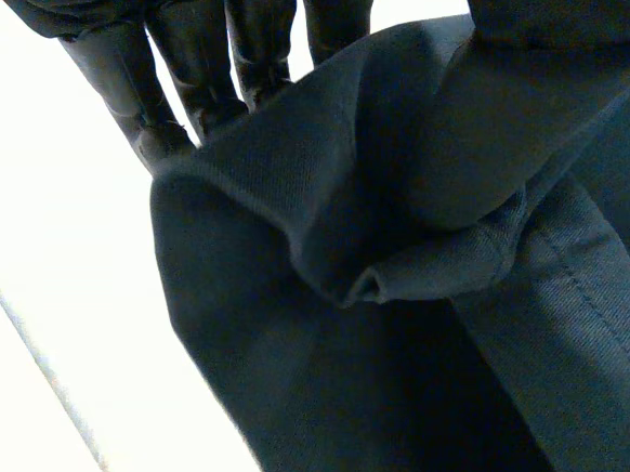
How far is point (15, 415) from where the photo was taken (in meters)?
0.621

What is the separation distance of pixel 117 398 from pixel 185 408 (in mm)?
106

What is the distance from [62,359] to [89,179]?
0.934ft

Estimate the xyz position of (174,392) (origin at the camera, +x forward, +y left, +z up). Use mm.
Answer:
(634, 211, -236)

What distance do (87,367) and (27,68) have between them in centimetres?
49.9

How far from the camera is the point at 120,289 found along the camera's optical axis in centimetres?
65.8

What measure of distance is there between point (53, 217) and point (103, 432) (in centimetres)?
34.3

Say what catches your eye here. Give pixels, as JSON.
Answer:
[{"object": "cloth", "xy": [408, 310]}]

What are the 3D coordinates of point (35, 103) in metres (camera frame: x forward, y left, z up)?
(0.703, 0.458, 0.217)

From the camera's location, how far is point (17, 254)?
0.671 metres

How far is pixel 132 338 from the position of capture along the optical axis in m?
0.648

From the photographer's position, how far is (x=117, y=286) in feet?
2.162

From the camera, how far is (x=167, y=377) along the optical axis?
0.638m

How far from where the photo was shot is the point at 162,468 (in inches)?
24.25

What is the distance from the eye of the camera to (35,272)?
66.6 cm
